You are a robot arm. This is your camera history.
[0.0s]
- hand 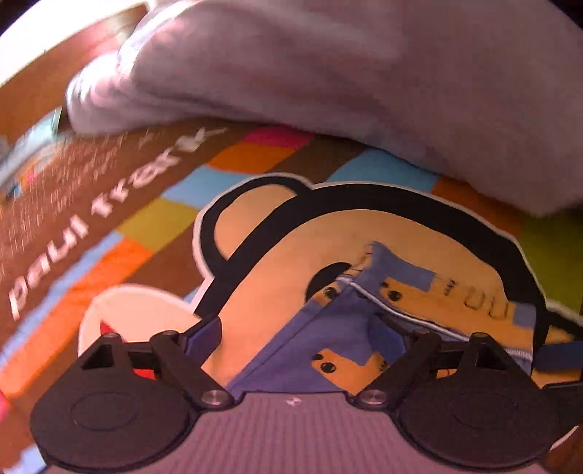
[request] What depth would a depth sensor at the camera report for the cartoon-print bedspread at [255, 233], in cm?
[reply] 20.2
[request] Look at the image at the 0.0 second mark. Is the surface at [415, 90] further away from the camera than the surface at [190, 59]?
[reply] no
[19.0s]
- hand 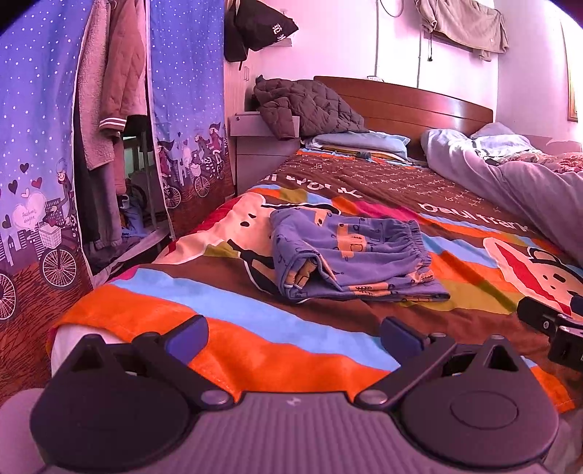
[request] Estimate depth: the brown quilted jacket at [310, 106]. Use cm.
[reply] 143.2
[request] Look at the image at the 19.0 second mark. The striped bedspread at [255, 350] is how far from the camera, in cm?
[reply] 17.8
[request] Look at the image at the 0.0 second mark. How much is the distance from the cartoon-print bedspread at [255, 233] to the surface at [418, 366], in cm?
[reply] 15.3
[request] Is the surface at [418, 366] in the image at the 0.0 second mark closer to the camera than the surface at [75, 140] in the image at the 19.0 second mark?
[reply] yes
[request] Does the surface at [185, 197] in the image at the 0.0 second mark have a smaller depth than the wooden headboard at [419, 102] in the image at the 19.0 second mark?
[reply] yes
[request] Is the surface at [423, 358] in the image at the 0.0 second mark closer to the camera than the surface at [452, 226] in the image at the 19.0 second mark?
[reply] yes
